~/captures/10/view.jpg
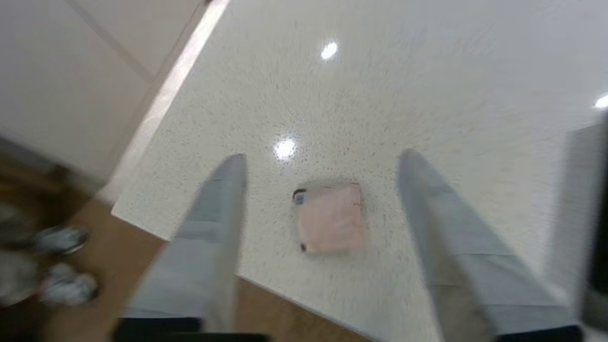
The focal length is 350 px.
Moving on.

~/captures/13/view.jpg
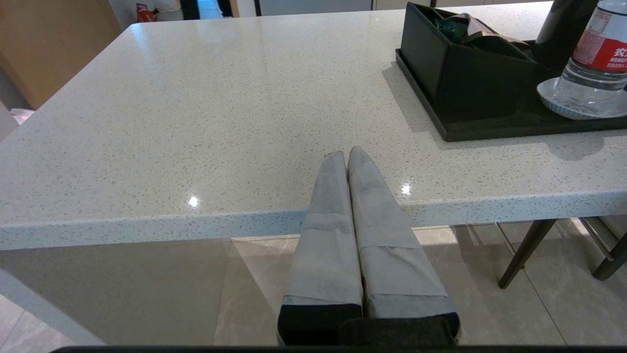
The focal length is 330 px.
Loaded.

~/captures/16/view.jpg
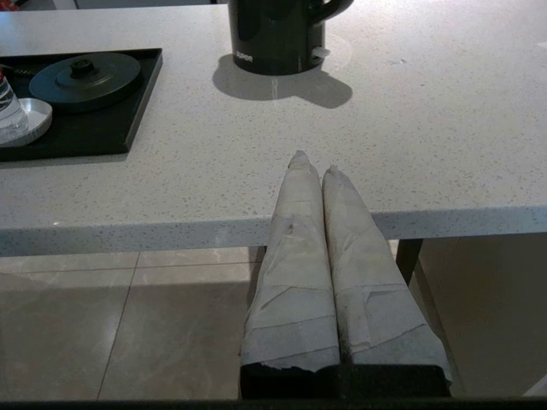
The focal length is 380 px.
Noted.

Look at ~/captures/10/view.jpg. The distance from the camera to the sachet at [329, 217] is 414 millimeters.
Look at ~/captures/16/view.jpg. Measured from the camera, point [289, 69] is 508 millimeters away.
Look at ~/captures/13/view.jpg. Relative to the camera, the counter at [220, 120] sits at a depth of 428 millimeters.
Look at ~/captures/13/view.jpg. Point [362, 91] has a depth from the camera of 468 millimeters.
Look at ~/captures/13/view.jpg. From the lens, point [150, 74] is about 528 millimeters away.
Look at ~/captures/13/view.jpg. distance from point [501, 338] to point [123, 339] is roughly 1063 millimeters
